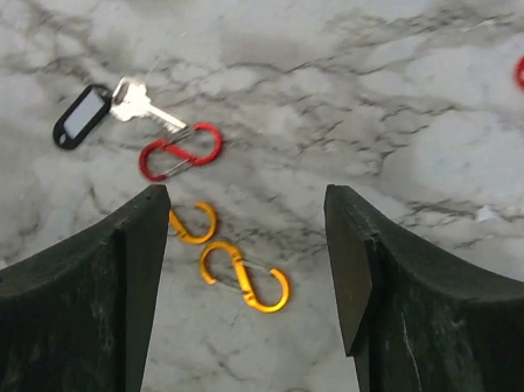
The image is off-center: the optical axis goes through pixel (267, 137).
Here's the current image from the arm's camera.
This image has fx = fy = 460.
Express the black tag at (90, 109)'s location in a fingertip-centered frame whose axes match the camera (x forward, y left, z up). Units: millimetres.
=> (128, 100, 35)
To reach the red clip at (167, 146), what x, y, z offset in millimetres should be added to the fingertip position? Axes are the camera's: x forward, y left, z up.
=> (107, 49, 13)
